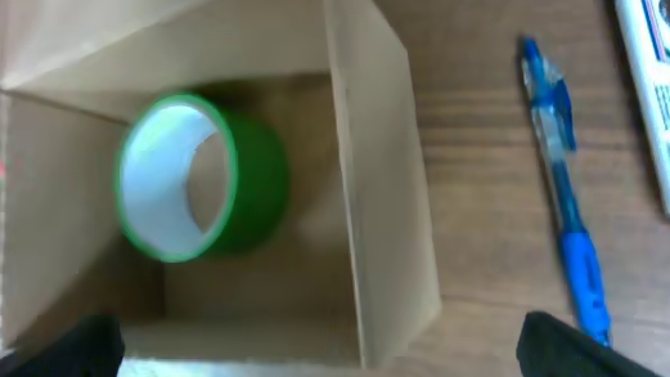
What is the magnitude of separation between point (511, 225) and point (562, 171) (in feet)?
0.109

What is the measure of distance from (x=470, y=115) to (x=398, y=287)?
0.338ft

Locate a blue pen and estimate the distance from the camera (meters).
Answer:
[563, 202], 0.183 meters

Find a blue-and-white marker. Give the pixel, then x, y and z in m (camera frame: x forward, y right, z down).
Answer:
(660,101), at (0.165, 0.127, -0.034)

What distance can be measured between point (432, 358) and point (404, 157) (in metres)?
0.104

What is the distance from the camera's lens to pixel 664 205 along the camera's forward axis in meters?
0.175

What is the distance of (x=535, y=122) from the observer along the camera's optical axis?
0.190m

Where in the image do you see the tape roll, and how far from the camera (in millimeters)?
[203,176], 272 millimeters

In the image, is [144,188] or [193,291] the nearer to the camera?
[144,188]

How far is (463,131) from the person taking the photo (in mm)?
209

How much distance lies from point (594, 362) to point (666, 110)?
13.8 centimetres

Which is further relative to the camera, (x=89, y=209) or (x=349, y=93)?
(x=89, y=209)

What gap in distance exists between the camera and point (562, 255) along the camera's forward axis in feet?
0.622

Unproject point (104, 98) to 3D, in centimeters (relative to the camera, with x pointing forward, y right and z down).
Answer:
(23.0, -13.1, -5.1)

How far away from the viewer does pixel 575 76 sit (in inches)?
7.47

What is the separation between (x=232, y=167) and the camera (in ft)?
0.664

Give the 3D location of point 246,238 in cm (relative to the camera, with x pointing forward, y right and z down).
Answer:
(23.0, -4.9, 2.8)

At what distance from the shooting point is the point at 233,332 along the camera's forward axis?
21.1 cm

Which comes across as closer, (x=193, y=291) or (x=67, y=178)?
(x=67, y=178)

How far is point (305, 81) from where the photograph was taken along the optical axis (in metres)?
0.239
